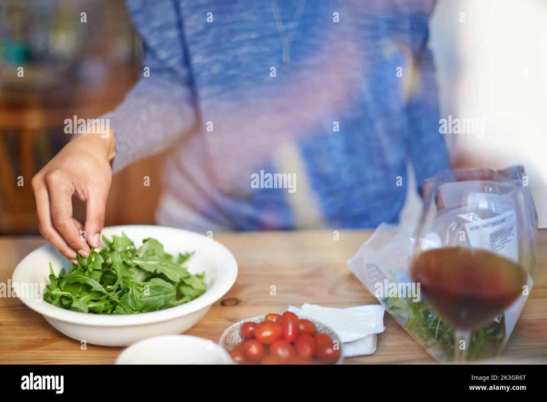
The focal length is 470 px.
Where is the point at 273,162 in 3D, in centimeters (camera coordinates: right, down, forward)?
(0, -8, 97)

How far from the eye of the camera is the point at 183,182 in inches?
38.5

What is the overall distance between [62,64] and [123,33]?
326 mm

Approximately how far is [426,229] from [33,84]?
87.3 inches

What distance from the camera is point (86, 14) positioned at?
7.39 ft

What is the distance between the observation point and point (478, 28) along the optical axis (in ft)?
3.37

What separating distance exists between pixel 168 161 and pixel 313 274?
1.72 ft

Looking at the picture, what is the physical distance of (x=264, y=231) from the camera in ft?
2.95

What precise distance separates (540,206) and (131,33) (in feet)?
6.94

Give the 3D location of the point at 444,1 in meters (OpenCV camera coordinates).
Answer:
(0.39, -0.45, 1.06)

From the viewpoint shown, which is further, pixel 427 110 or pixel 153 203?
pixel 153 203

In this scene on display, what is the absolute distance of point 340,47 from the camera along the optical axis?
34.7 inches

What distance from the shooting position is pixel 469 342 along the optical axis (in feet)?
1.46

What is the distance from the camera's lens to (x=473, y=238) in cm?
39

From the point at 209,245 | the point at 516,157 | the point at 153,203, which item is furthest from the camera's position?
the point at 153,203

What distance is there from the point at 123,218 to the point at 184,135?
1065 mm

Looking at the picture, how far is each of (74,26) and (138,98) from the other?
181 cm

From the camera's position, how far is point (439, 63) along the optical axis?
1107mm

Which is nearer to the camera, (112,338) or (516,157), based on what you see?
(112,338)

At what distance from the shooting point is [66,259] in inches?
22.7

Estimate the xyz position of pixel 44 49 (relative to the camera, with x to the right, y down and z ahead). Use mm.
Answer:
(-1075, -711, 2203)

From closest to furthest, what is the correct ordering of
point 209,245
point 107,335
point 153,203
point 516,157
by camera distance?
point 107,335 → point 209,245 → point 516,157 → point 153,203

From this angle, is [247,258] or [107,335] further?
[247,258]
